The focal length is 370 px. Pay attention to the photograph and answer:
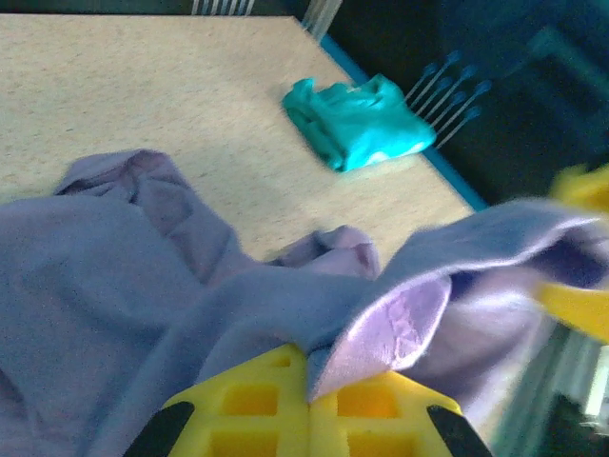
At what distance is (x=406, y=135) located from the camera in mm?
577

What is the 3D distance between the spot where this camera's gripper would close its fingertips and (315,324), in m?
0.020

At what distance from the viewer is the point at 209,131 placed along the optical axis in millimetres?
460

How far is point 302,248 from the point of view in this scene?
1.356ft

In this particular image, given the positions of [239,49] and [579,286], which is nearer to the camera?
[579,286]

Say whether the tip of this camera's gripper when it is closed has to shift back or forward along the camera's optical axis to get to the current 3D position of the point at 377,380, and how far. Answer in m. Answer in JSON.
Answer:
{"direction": "back", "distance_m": 0.022}

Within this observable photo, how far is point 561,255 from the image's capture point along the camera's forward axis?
88 millimetres

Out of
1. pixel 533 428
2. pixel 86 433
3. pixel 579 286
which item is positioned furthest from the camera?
pixel 533 428

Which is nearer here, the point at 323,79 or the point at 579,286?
the point at 579,286

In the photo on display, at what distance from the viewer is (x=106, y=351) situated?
0.228m

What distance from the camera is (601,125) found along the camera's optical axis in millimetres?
524

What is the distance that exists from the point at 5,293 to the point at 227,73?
1.387ft

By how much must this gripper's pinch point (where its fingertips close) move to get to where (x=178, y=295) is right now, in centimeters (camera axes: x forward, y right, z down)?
(17.0, -9.1, 1.4)

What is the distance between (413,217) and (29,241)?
460 mm

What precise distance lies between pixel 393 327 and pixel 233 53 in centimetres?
59.7

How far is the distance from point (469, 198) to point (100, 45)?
0.611 m

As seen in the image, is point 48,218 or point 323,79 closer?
point 48,218

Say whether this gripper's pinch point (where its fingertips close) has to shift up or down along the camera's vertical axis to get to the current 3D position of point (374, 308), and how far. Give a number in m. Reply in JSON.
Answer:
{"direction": "up", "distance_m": 0.020}

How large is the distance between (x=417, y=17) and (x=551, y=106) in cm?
26.9

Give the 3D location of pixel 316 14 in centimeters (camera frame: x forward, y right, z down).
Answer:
(74.0, 2.4, -42.9)

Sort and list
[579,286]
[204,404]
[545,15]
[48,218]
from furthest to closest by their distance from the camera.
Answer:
[545,15]
[48,218]
[579,286]
[204,404]

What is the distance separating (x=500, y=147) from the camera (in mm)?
624

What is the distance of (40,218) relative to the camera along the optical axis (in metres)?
0.234

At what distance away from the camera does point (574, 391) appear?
492 mm

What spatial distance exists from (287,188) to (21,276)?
0.976 feet

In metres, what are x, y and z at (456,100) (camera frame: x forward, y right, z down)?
(0.646, 0.266, -0.224)

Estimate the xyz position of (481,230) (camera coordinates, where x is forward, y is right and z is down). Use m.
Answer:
(0.074, 0.036, 0.001)
